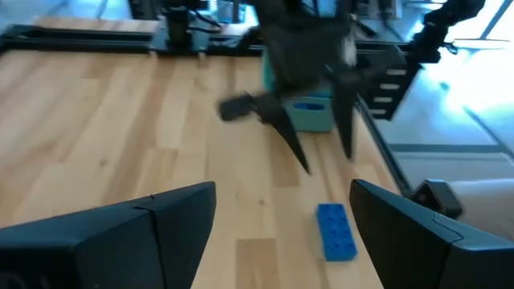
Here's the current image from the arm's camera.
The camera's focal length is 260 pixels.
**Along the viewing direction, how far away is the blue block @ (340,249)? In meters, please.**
0.29 m

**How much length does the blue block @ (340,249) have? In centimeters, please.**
6 cm

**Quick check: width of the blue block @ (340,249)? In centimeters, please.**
4 cm

